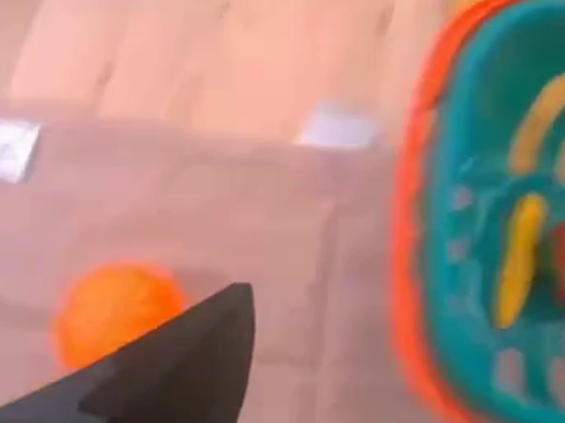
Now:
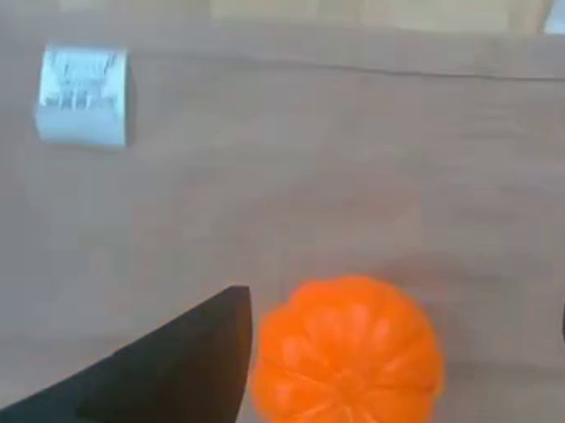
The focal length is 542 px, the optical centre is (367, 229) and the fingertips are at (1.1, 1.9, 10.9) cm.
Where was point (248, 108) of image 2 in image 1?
[107, 168]
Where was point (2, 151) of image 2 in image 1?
out of view
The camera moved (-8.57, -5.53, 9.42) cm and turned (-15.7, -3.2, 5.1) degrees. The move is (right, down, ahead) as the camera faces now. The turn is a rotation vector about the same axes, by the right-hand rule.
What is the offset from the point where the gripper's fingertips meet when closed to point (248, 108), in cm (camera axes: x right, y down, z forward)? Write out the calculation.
Same point in image 1: (107, 168)
Lens distortion: small
Corrected for the turn = (107, 168) rotated by (15.7, 3.2, -5.1) degrees = (117, 37)
Disparity in x = 117 − 248 = -131 px
Pixels from centre = 117 − 367 = -250 px
Depth = (focal length × move right − pixels from centre × move ahead) ÷ disparity = (542 × (-8.57) − (-250) × 9.42) ÷ (-131) = (-4644.94 − (-2355)) ÷ (-131) = -2289.94 ÷ (-131) = 17.5 cm
Right of the camera = (x − centre x) × depth ÷ focal length = (248 − 367) × 17.5 ÷ 542 = -3.8 cm
Down from the camera = (y − centre y) × depth ÷ focal length = (108 − 229) × 17.5 ÷ 542 = -3.9 cm
From the fingertips = (right, down, depth) − fingertips = (-3.8, -3.9, 17.5) − (1.1, 1.9, 10.9) = (-4.9, -5.8, 6.6) cm
Between the fingers? no
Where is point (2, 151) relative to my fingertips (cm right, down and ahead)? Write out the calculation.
Same point in image 1: out of view, so can't triangulate
Estimated depth ≈ 16.1 cm
Right of the camera ≈ -11.0 cm
Down from the camera ≈ -2.4 cm
From the fingertips = (right, down, depth) − fingertips = (-11.0, -2.4, 16.1) − (1.1, 1.9, 10.9) = (-12.1, -4.3, 5.2) cm
Between the fingers? no
